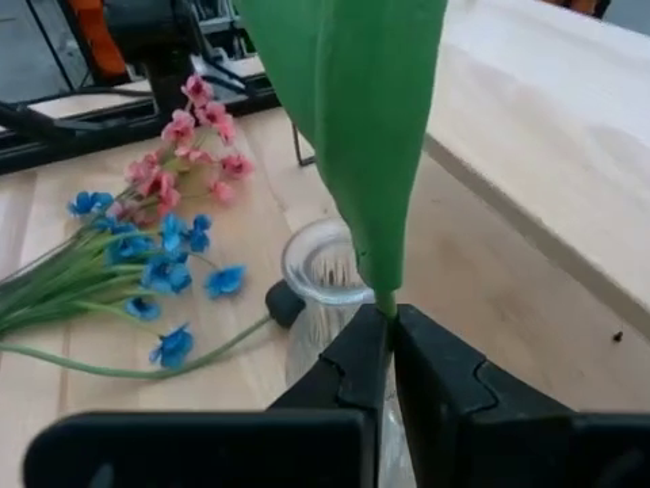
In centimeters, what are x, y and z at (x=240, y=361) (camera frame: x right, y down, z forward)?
(-5.9, 8.2, 30.7)

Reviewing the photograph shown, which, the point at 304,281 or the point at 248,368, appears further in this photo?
the point at 248,368

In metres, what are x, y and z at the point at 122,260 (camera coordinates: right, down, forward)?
(-0.161, 0.014, 0.355)

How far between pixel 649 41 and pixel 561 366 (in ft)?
0.741

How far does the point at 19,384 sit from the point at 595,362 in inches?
15.46

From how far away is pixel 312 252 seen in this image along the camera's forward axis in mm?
192

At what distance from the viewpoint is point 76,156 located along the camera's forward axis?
0.536 m

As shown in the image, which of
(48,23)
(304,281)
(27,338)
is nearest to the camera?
(304,281)

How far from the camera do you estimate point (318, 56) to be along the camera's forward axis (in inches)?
3.11

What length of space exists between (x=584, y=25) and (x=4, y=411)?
491 millimetres

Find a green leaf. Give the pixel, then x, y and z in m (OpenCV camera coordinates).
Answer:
[355,110], at (0.006, -0.025, 0.081)

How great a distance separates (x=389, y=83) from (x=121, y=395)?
0.967 ft

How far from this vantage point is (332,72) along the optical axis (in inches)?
3.09

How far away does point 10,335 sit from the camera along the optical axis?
344mm

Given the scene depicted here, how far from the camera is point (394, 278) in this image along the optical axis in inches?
3.99

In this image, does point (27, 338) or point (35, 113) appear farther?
point (35, 113)

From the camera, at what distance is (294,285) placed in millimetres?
180

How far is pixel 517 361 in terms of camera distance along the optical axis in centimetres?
28.5
